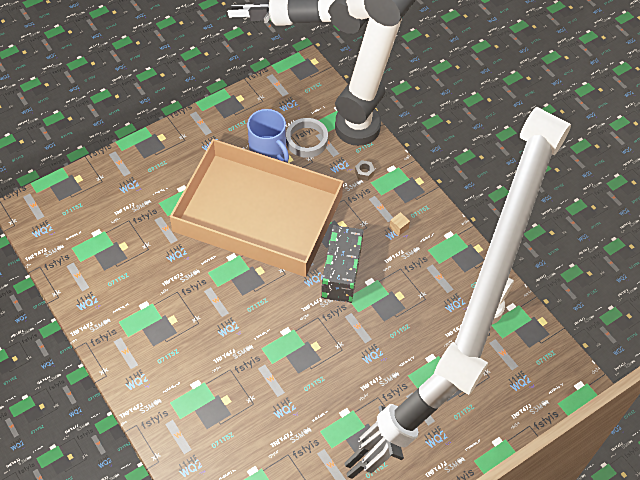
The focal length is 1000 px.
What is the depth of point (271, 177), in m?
2.23
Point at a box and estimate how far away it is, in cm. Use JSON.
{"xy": [342, 264], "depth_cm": 203.2}
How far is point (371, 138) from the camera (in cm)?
227.5
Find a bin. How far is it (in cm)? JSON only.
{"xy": [257, 207], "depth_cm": 218.9}
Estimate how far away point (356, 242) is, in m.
2.06
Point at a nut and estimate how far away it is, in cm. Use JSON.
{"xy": [364, 174], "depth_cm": 222.1}
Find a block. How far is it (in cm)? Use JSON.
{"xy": [399, 224], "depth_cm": 214.2}
